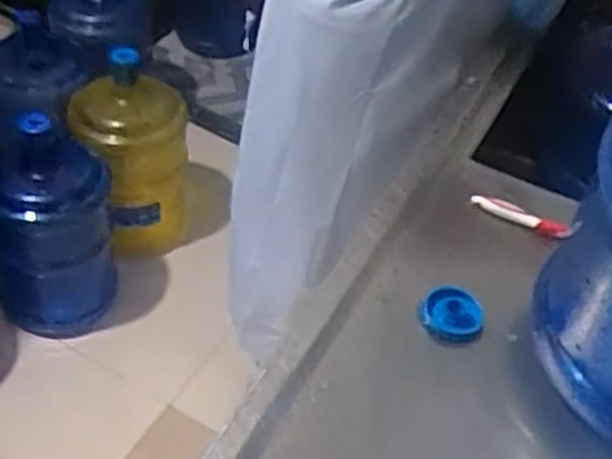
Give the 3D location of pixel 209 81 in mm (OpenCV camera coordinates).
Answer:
(-265, -407, 2227)

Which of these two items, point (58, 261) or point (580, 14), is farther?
point (58, 261)

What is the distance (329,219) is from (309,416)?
61.4cm

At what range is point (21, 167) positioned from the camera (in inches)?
60.31

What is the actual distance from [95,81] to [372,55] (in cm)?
70.7

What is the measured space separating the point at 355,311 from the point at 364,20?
1.476 ft

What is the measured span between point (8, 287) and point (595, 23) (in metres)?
1.189

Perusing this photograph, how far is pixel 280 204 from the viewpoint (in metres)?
1.350

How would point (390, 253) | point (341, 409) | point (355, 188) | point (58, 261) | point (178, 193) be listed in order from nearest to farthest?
point (341, 409), point (390, 253), point (355, 188), point (58, 261), point (178, 193)

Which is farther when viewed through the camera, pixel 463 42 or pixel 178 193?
pixel 178 193

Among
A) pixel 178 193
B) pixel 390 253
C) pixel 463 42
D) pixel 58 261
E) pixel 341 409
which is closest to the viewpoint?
pixel 341 409

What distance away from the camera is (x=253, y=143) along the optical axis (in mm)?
1359

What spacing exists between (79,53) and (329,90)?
79.6 centimetres

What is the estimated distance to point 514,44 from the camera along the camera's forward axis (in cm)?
108.8

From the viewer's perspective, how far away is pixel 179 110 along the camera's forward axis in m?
1.744

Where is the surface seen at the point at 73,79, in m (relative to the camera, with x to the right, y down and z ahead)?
(-0.484, -0.311, 1.681)

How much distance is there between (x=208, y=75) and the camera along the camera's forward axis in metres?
2.227

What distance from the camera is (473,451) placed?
698 mm

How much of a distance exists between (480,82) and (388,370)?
0.426 meters

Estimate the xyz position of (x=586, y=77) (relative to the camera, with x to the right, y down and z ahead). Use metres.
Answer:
(0.381, -0.207, 1.121)

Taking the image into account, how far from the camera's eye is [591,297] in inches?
25.86

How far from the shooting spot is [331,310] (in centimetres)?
76.9

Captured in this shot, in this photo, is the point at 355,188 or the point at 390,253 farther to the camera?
the point at 355,188
